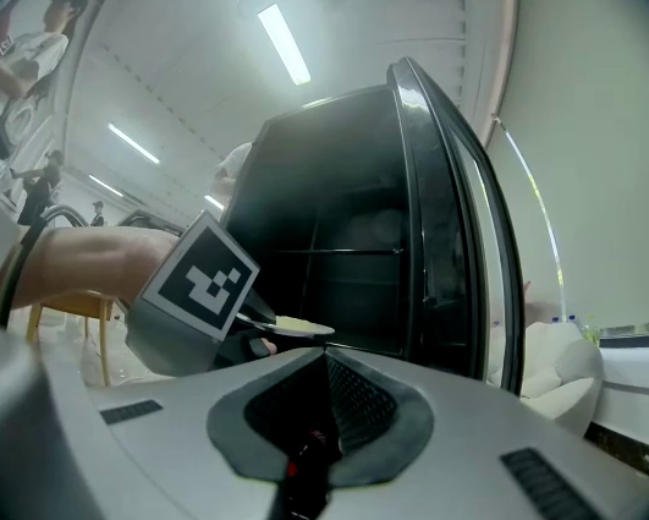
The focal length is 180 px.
Answer this for the image: the open fridge door near (x=455, y=229) closer to the camera than point (x=467, y=108)?
[1] Yes
[2] No
-> [1]
Answer this for the image: point (x=462, y=306) closer to the camera than point (x=225, y=137)?
[1] Yes
[2] No
-> [1]
Answer this for the image: point (x=253, y=100) closer to the camera than point (x=304, y=196)?
[1] Yes
[2] No
-> [2]
Answer this for the image: point (x=384, y=125) closer to the camera than point (x=474, y=279)?
[1] Yes
[2] No
-> [2]
Please compute the straight-line distance between the open fridge door near (x=455, y=229) and point (x=467, y=108).
[1] 98.4 in
[2] 142.7 in
-> [1]
dist point (x=253, y=100) to point (x=225, y=137)?
[1] 34.0 in
[2] 73.5 in
[3] 158.8 in
-> [1]
